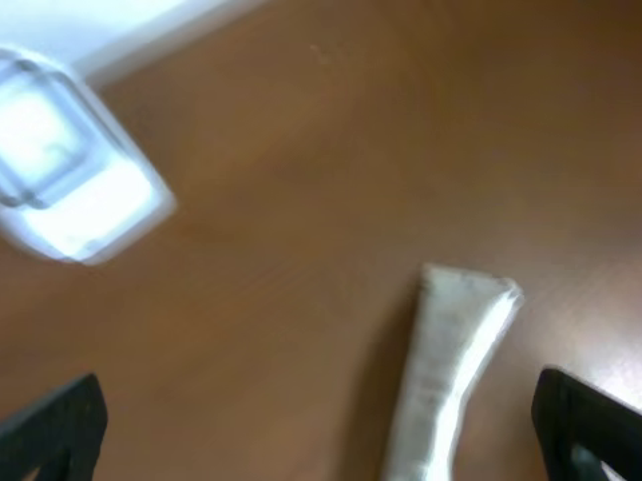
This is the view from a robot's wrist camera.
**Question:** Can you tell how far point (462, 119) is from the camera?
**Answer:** 16.6 inches from the camera.

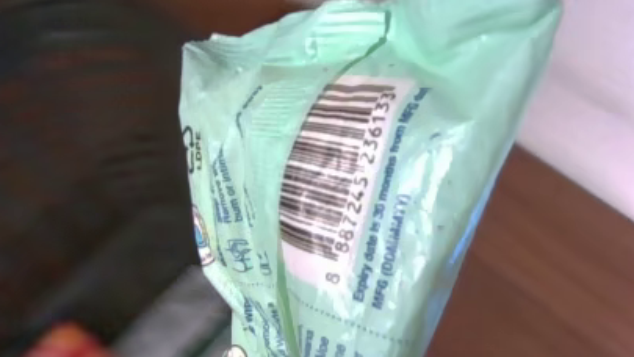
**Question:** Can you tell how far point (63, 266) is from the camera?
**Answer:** 18.1 inches from the camera.

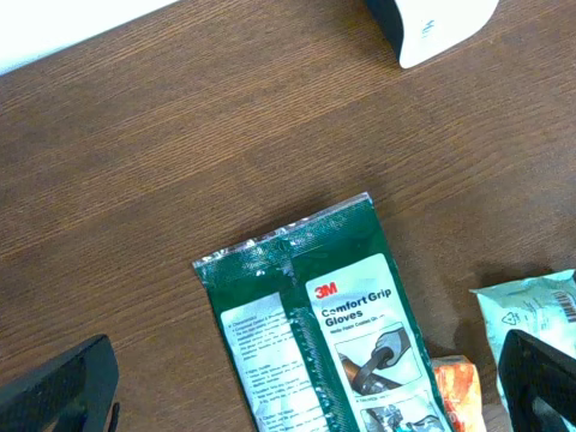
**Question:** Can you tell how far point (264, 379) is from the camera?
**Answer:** 11.0 inches from the camera.

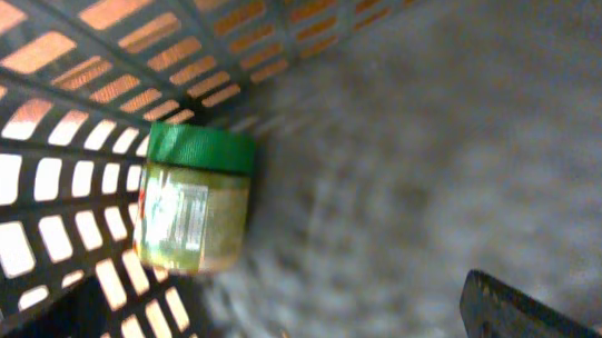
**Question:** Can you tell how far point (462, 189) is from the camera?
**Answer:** 9.6 inches from the camera.

